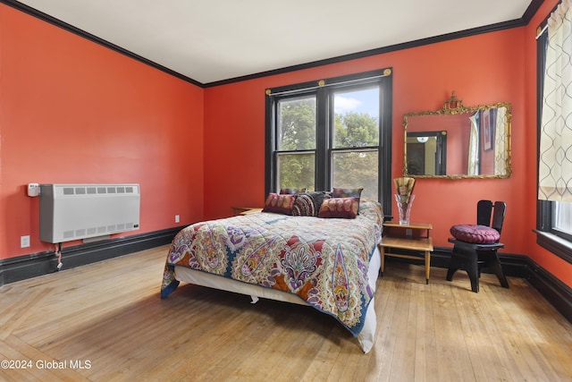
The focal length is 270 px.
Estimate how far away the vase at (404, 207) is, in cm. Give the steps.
Endpoints: (404, 195), (404, 225)
Real size ≈ 34.1 cm
Size in the image = 225 − 195 = 30 px
Distance from the camera = focal length × real size ÷ size in the image = 270 × 34.1 ÷ 30 = 306.9 cm
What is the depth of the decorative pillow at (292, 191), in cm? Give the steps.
Endpoints: (280, 190), (305, 191)
Real size ≈ 36.4 cm
Size in the image = √((305 − 280)² + (191 − 190)²) = 25 px
Distance from the camera = focal length × real size ÷ size in the image = 270 × 36.4 ÷ 25 = 393.1 cm
